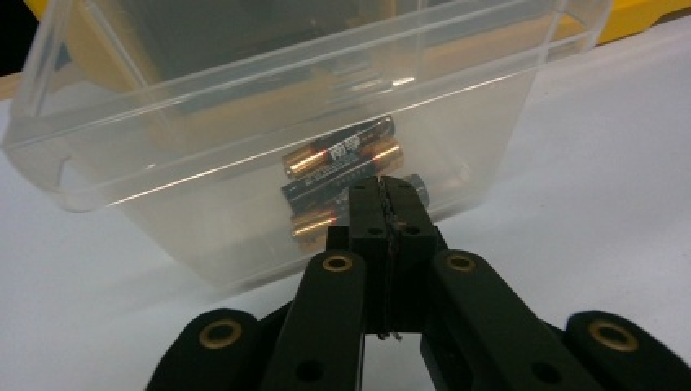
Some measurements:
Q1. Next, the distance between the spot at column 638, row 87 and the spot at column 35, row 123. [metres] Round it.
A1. 0.27 m.

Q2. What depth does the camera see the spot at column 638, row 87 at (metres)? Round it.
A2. 0.20 m.

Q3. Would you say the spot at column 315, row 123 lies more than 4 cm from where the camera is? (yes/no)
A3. Yes.

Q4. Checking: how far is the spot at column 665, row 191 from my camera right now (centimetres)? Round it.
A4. 16 cm.

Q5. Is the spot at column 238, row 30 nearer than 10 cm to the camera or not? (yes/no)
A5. No.

